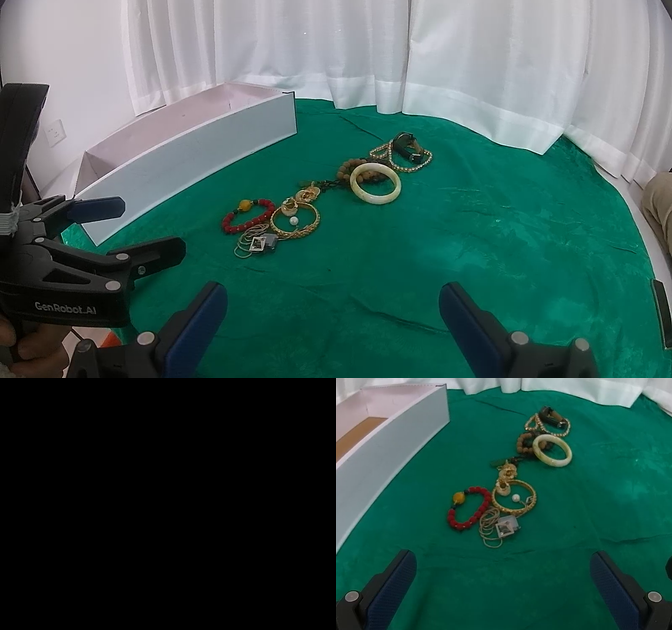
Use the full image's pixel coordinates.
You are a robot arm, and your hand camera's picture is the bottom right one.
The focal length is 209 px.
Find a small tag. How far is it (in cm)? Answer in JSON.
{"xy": [501, 527], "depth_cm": 26.6}
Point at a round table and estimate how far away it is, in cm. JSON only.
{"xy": [638, 489], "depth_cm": 32.4}
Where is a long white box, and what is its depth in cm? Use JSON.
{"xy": [346, 479], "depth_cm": 23.6}
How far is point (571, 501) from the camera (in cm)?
30.4
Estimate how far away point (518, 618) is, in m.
0.195
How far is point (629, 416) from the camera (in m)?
0.540
